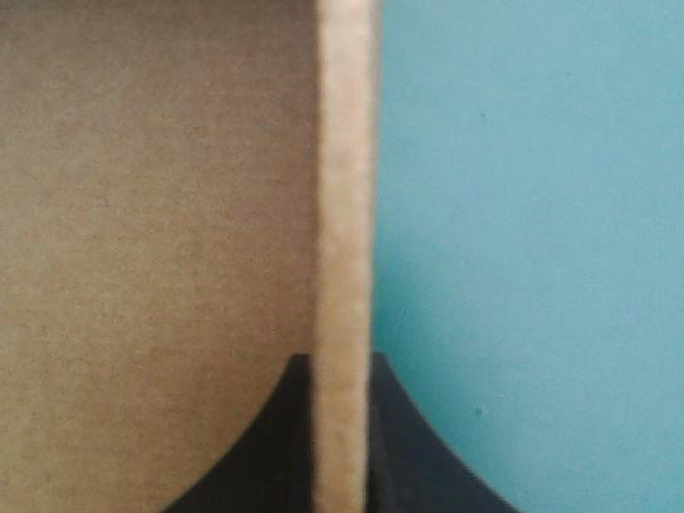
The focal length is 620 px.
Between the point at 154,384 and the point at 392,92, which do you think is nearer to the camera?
the point at 154,384

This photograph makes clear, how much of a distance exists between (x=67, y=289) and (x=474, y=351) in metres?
0.252

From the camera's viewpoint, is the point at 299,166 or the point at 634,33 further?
the point at 634,33

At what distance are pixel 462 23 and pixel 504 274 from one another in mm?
161

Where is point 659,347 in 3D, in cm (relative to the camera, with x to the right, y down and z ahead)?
(16.8, 4.8, 33.6)

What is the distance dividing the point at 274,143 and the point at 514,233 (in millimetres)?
249

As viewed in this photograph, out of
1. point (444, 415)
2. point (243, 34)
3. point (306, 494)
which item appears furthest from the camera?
point (444, 415)

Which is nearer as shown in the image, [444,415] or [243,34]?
[243,34]

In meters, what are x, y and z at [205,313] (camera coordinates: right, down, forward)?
(-0.031, 0.013, 0.142)

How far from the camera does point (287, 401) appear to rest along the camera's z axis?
9.8 centimetres

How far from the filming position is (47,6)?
13.5 centimetres

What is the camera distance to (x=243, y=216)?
5.46 inches

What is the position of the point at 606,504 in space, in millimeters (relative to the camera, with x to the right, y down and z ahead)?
(135, 126, 326)

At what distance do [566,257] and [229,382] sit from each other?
0.258m

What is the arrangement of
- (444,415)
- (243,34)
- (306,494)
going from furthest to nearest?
1. (444,415)
2. (243,34)
3. (306,494)

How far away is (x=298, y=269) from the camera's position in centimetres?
14.1

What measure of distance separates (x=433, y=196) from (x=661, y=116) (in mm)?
137

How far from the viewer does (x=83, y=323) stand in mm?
143

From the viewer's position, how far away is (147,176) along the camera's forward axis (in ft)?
0.454

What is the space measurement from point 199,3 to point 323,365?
0.098 m

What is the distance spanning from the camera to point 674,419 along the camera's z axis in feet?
1.079

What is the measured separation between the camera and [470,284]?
356mm

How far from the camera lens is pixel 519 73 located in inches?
14.80
